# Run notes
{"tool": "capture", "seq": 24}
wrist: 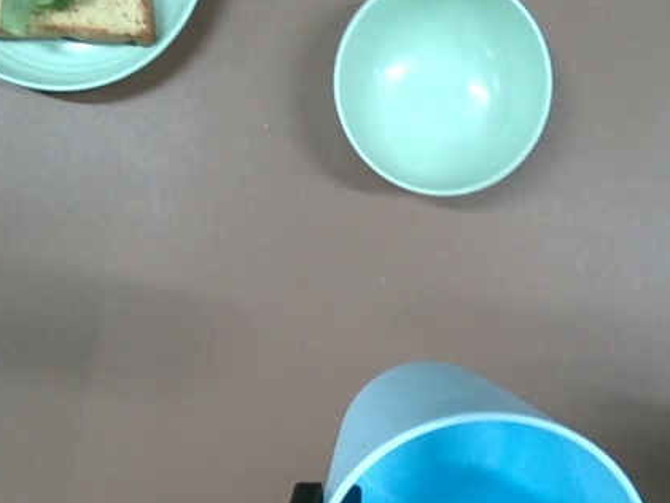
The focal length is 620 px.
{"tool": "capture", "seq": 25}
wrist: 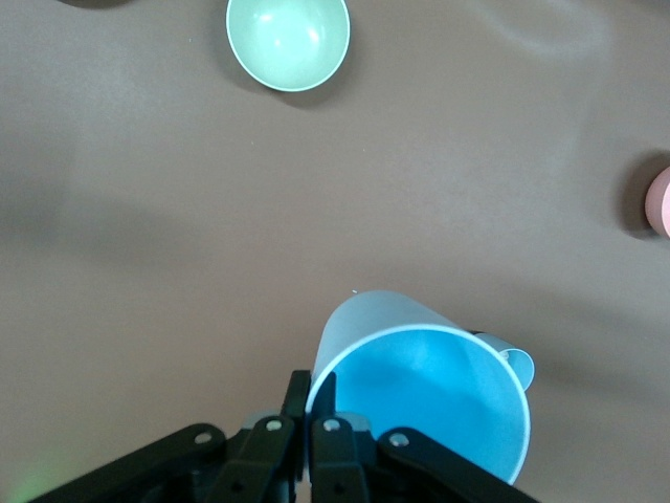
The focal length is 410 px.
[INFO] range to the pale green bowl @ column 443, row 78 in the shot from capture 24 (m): 0.430
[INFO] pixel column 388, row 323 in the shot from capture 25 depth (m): 0.137
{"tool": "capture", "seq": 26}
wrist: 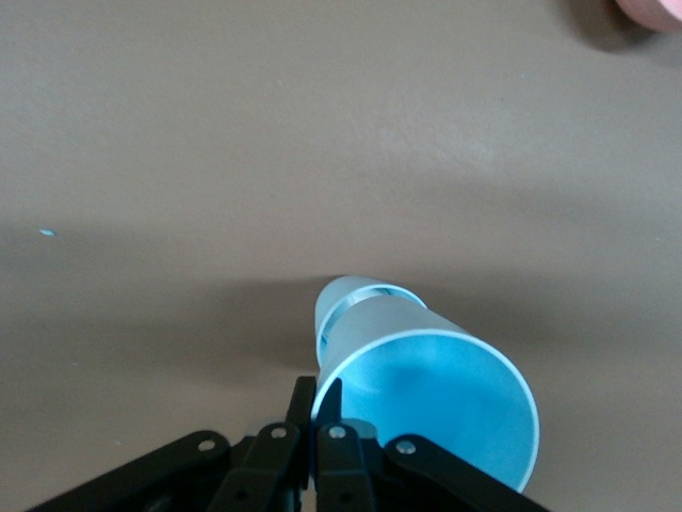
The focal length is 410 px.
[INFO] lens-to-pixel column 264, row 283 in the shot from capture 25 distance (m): 0.555
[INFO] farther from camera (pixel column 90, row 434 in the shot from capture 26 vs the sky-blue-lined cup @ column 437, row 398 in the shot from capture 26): pixel column 90, row 434 in the shot from capture 26
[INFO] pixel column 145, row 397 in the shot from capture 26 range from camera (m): 0.312
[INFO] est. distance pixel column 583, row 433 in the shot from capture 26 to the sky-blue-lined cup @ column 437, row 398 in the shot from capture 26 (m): 0.295
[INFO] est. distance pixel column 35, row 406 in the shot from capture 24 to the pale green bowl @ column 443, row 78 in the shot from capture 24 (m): 0.375
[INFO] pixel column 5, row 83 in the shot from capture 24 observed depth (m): 0.443
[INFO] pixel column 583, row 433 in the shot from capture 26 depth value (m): 0.399
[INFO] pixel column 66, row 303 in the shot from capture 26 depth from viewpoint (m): 0.290
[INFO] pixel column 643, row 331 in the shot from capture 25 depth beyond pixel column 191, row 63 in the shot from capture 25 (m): 0.184
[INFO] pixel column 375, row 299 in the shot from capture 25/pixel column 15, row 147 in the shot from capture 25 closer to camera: pixel column 375, row 299 in the shot from capture 25
